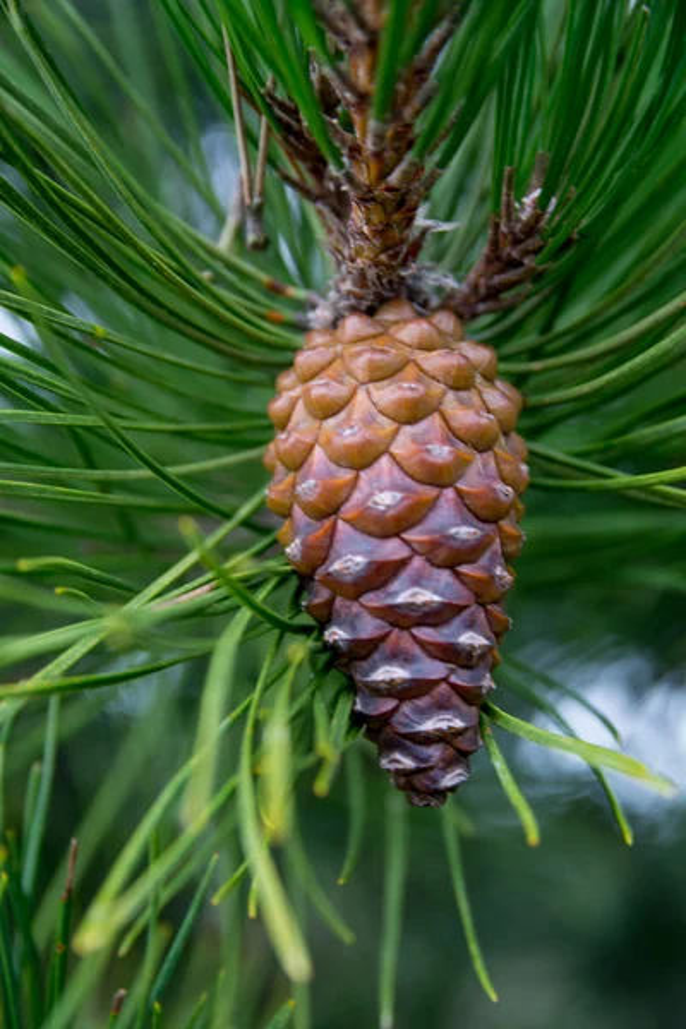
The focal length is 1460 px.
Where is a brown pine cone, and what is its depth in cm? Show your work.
Pixel: (403, 523)
Endpoints: (383, 307), (431, 805)
Size in the image = √((431 − 383)² + (805 − 307)²) = 500 px
True size ≈ 9.2 cm
Depth = focal length × true size ÷ size in the image = 1460 × 9.2 ÷ 500 = 26.9 cm
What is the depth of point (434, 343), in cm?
28.1
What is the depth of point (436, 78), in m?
0.248
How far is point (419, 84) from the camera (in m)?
0.248
